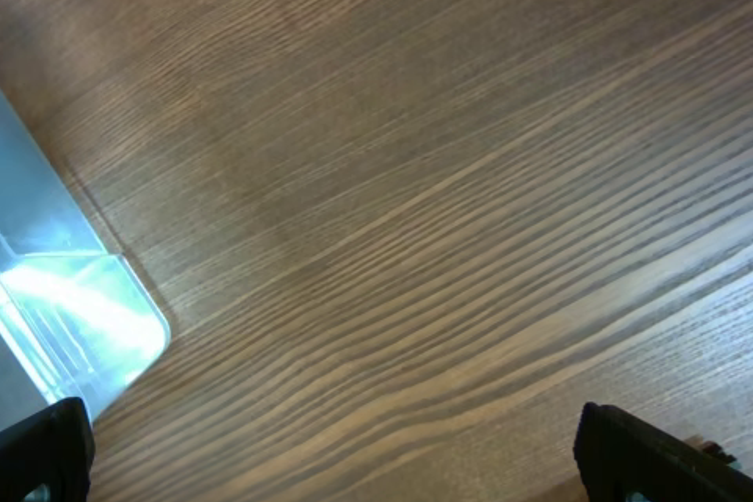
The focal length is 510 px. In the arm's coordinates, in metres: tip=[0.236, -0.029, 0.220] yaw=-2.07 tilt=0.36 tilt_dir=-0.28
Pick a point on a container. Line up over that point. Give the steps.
Container: at (43, 331)
Where the gripper would land: (377, 264)
Gap right in the image ≈ -0.144 m
Gap up in the image ≈ -0.018 m
Image right, in the arm's axes = (cos(yaw), sin(yaw)) = (cos(-2.07), sin(-2.07)) = (-0.479, -0.878)
Image up, in the arm's axes = (-sin(yaw), cos(yaw)) = (0.878, -0.479)
Move = gap right × image right + gap up × image up = -0.144 × (-0.479, -0.878) + (-0.018) × (0.878, -0.479) = (0.053, 0.135) m
Target = tip + move = (0.236, -0.029) + (0.053, 0.135) = (0.289, 0.106) m
Distance to move = √(0.053² + 0.135²) = 0.145 m
Lined up already (within 0.02 m)? 0.145 ≥ 0.02, so no
